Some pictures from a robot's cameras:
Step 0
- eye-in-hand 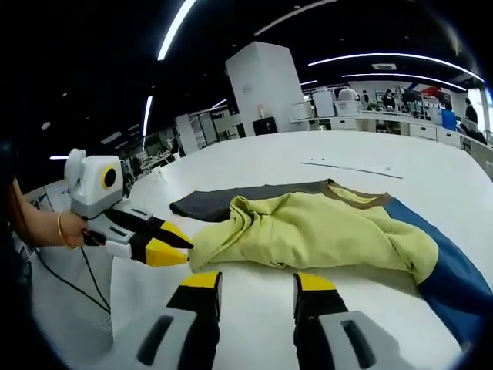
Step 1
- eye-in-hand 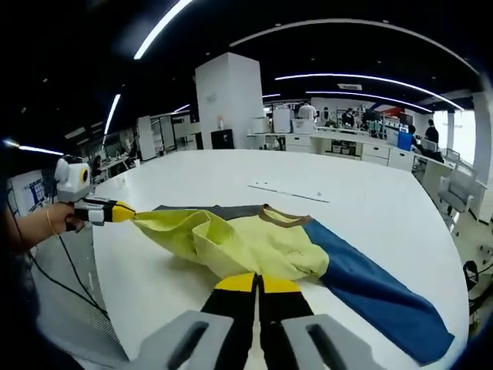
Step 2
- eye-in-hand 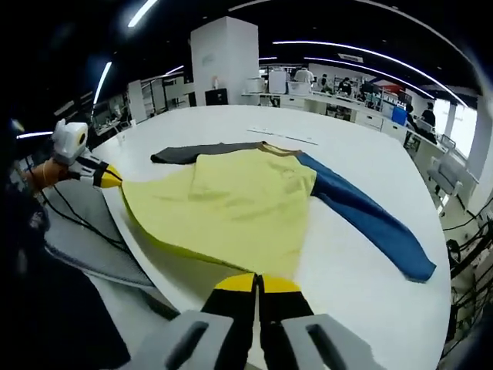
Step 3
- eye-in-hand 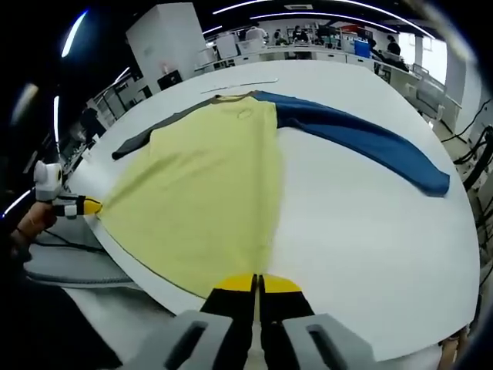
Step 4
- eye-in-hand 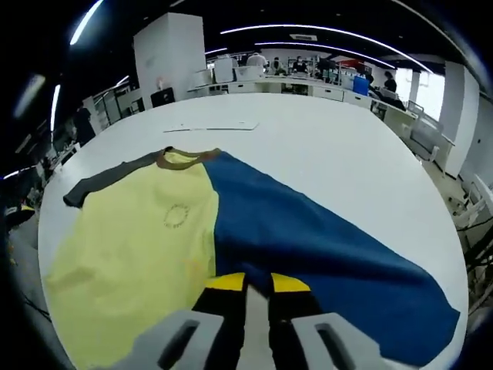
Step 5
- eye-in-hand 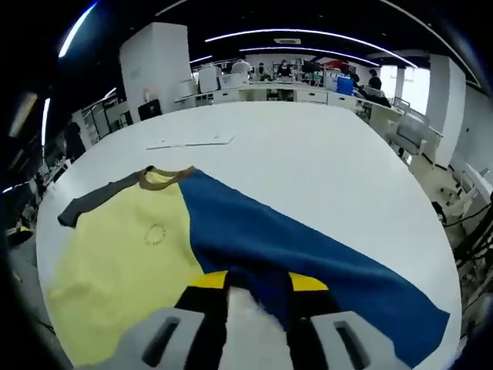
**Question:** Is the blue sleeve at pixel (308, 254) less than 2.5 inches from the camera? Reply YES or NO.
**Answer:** NO

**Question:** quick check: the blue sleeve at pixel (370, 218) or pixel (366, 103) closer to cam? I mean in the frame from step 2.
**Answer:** the blue sleeve at pixel (370, 218)

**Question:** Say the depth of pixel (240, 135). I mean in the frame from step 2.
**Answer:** around 22.9 inches

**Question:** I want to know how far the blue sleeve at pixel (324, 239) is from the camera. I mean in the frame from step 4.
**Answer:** around 5.1 inches

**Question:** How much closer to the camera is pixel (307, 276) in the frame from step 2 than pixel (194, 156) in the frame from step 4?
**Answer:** 3.1 inches

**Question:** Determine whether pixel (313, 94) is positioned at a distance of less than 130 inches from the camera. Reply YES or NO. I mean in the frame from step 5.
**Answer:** YES

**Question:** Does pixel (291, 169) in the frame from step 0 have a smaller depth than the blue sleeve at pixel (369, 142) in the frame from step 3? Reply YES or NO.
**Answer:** NO

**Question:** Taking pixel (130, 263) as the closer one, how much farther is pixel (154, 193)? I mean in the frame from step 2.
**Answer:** around 4.3 inches

